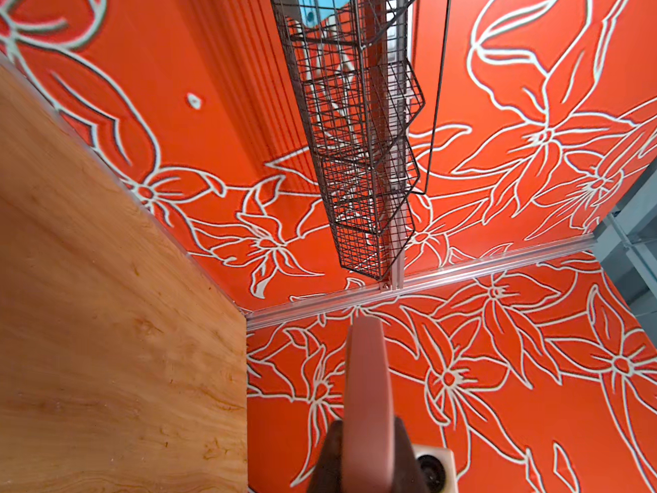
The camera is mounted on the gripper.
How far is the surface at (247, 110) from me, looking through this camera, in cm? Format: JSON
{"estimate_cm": 45.7}
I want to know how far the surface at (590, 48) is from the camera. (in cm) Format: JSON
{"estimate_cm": 43.2}
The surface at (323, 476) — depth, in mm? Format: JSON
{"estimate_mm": 72}
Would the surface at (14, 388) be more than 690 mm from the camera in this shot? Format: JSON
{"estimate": false}
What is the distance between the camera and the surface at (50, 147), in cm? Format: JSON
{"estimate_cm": 37.8}
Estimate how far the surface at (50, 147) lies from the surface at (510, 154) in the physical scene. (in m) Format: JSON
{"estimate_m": 0.642}
